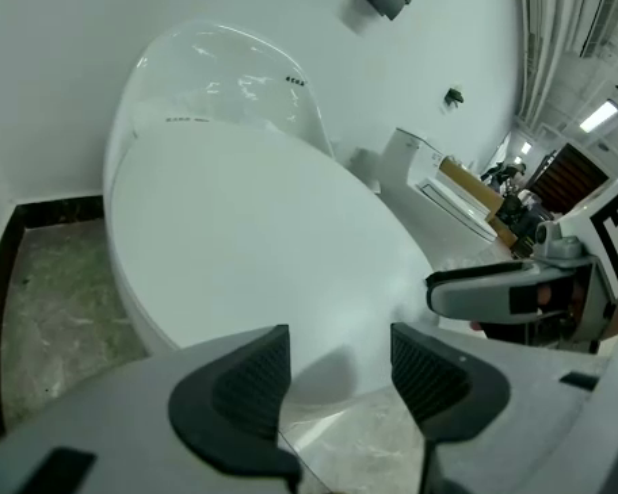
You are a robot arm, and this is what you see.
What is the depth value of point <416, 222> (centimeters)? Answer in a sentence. Its depth is about 91.3 cm.
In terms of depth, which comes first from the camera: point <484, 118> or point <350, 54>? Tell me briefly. Point <350, 54>.
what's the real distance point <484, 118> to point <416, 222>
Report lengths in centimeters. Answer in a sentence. My estimate is 230.5 cm.
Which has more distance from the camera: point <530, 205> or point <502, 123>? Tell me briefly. Point <530, 205>, by depth.
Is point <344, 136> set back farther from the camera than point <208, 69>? yep
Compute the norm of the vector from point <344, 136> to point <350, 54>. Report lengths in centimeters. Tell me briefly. Around 38.7 cm.
